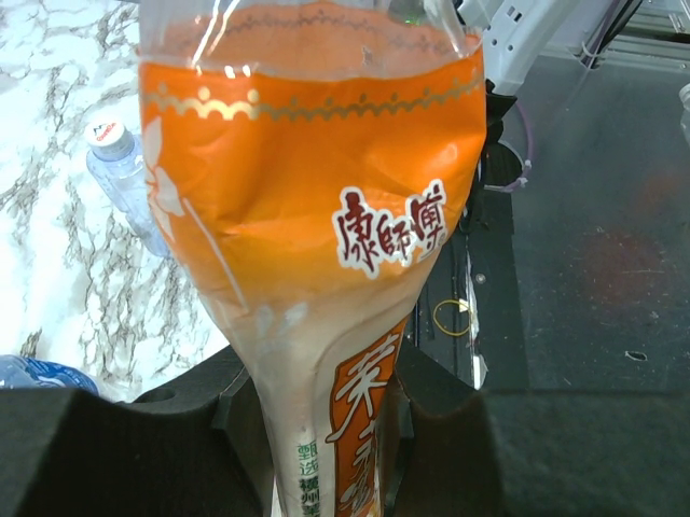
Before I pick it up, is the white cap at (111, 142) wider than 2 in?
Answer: No.
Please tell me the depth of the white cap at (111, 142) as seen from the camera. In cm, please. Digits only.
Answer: 33.9
